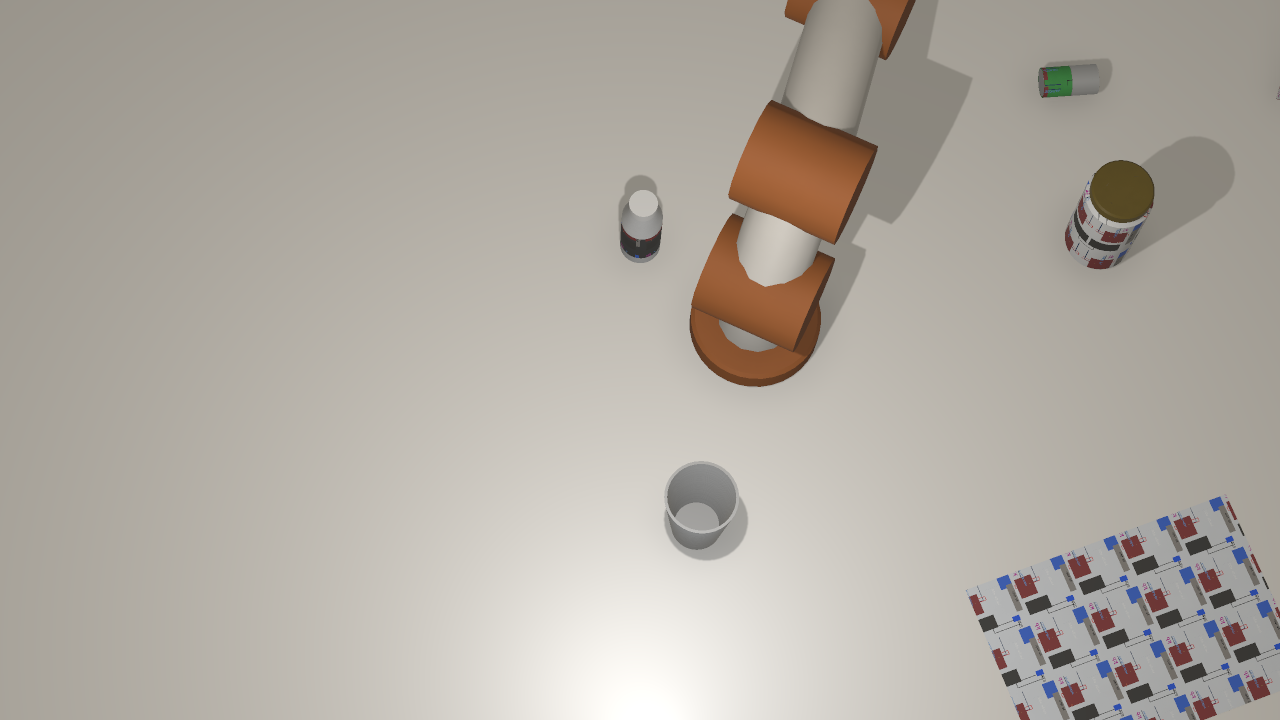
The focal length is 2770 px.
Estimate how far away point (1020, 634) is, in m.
2.85
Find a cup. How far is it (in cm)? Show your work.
Location: (700, 503)
Edge pixels: (692, 462), (713, 543)
Size in the image = sqrt((713 - 692)**2 + (543 - 462)**2) = 84 px
Real size ~ 8.5 cm
Distance from the camera = focal length * real size / size in the image = 2770 * 8.5 / 84 = 280.3 cm
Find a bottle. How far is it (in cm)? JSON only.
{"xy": [641, 227], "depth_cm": 288.0}
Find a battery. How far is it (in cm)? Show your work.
Location: (1068, 80)
Edge pixels: (1038, 82), (1098, 78)
Size in the image = sqrt((1098 - 1038)**2 + (82 - 78)**2) = 60 px
Real size ~ 6.6 cm
Distance from the camera = focal length * real size / size in the image = 2770 * 6.6 / 60 = 304.7 cm
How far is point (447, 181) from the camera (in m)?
2.99
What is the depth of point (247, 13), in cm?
304.7
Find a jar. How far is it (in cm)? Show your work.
Location: (1110, 214)
Edge pixels: (1080, 199), (1140, 229)
Size in the image = sqrt((1140 - 1080)**2 + (229 - 199)**2) = 67 px
Real size ~ 6.9 cm
Distance from the camera = focal length * real size / size in the image = 2770 * 6.9 / 67 = 285.3 cm
